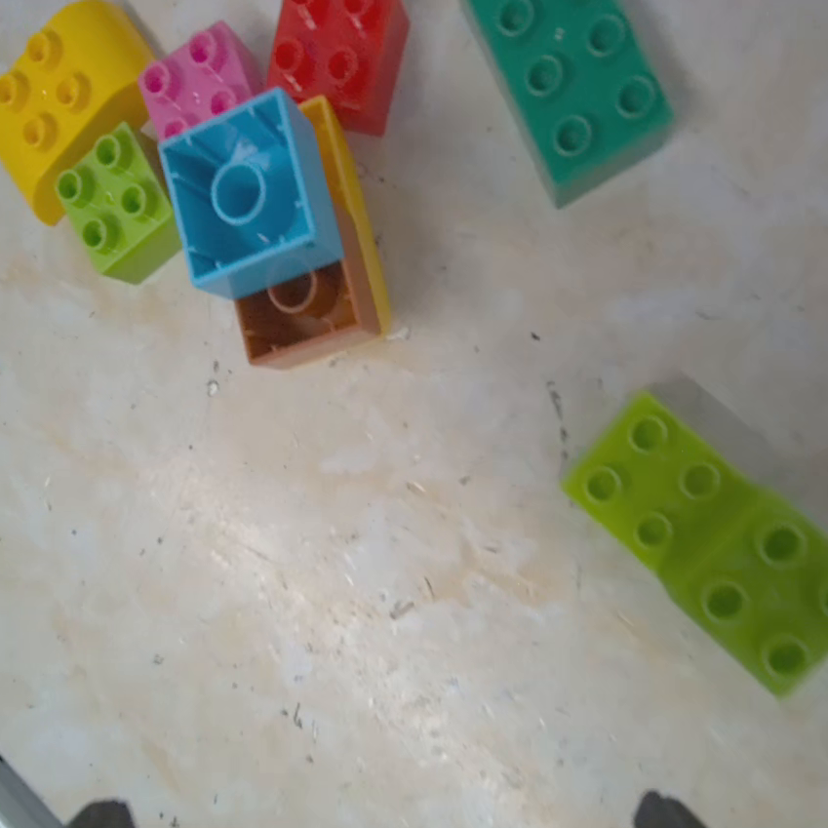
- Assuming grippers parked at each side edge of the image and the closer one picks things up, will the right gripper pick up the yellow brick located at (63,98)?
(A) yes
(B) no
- B
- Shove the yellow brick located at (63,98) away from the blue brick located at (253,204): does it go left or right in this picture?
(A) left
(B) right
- A
